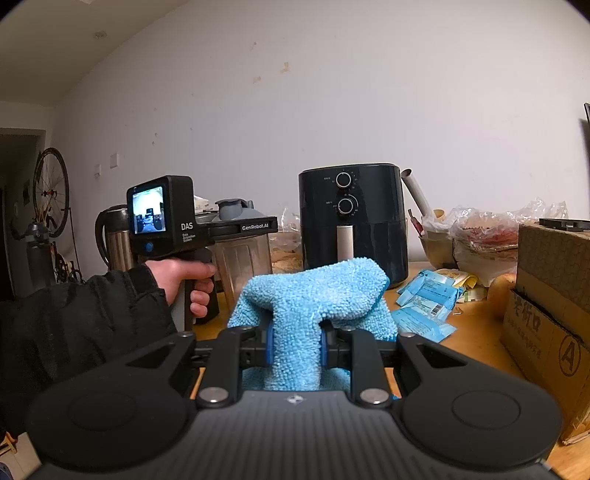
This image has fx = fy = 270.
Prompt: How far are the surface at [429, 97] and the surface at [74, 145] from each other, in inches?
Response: Just about 97.8 in.

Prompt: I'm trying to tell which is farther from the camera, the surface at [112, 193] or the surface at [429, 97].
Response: It would be the surface at [112, 193].

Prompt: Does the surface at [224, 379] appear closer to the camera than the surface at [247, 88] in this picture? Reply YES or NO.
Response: YES

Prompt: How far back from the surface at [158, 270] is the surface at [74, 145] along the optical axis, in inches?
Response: Close to 53.3 in.

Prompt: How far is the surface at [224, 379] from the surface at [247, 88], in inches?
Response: Straight line: 50.7 in.

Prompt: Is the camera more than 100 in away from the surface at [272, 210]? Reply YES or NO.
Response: NO

